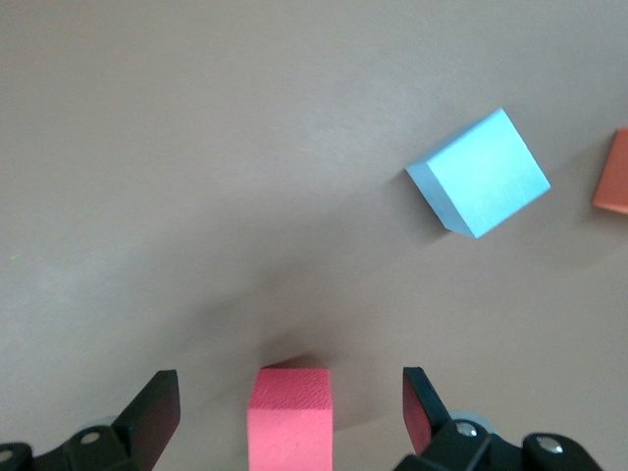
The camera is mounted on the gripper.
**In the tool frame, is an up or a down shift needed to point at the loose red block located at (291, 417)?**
Down

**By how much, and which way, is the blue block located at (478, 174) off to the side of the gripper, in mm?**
115 millimetres to the right

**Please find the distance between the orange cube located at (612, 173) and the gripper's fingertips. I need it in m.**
About 0.289 metres

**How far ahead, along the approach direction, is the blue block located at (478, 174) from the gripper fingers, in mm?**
About 88 millimetres

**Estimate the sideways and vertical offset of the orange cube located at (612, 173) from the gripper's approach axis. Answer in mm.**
239 millimetres to the right, 94 millimetres up

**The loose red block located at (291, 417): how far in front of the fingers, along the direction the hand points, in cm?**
About 9.4 centimetres

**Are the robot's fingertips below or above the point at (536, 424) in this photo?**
Above

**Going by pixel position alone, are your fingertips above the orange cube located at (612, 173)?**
No

